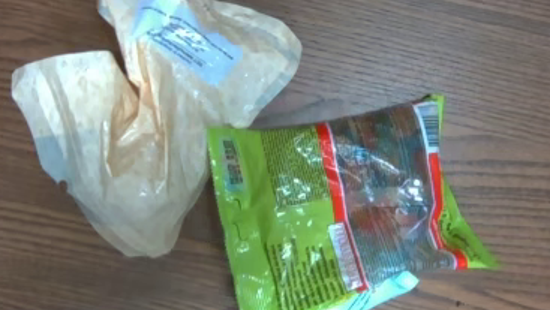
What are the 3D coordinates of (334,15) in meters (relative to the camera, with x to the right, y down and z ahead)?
(0.045, -0.104, 0.369)

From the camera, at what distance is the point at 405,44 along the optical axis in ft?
1.213

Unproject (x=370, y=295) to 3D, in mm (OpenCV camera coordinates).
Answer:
(68, 99, 335)

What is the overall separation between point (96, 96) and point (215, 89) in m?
0.074

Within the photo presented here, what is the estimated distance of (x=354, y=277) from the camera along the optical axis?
32.6 cm

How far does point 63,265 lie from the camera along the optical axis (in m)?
0.371

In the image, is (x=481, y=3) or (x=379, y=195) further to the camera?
(x=481, y=3)

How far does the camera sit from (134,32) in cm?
30.5

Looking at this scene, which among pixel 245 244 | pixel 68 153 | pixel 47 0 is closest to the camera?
pixel 68 153

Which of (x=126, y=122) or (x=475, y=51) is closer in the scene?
(x=126, y=122)

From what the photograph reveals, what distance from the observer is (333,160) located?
34.0 cm

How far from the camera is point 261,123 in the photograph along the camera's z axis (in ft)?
1.213

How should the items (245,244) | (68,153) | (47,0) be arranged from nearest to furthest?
(68,153)
(245,244)
(47,0)

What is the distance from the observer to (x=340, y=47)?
0.369 meters

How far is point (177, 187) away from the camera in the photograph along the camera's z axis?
12.90 inches

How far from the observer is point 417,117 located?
0.356m

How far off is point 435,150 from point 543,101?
0.104 m

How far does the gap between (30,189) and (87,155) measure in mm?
101

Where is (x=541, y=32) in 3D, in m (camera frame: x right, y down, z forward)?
(0.205, -0.094, 0.371)

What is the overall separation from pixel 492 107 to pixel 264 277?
217 millimetres

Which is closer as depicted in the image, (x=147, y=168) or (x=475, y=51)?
(x=147, y=168)

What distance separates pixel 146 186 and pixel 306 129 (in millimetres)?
118

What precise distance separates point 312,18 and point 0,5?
22.7 cm
